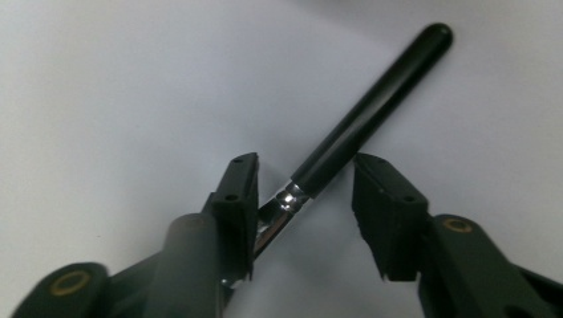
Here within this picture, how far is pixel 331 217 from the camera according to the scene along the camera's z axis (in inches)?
4.49

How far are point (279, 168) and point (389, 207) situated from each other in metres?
0.06

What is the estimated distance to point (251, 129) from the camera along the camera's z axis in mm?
118

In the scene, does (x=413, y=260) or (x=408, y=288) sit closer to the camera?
(x=413, y=260)

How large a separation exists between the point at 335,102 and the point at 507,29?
6.5 cm

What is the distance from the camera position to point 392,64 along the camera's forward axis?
0.347ft

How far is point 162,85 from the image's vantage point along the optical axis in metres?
0.12

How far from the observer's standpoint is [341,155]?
0.09 m

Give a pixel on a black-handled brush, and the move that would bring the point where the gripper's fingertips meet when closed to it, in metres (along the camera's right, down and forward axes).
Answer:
[361, 129], offset (0.017, -0.018, -0.021)

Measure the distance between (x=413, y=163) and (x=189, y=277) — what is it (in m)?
0.09

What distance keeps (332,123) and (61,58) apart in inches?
5.05

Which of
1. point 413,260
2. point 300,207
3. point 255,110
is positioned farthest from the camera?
point 255,110

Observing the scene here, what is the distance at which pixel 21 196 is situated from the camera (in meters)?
0.14

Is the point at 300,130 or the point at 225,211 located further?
the point at 300,130

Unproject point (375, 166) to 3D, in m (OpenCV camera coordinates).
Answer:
(0.028, 0.002, 0.085)

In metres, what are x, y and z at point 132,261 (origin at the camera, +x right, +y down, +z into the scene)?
(-0.067, 0.047, 0.130)

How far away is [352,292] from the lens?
0.372 ft

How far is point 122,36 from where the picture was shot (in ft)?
0.42
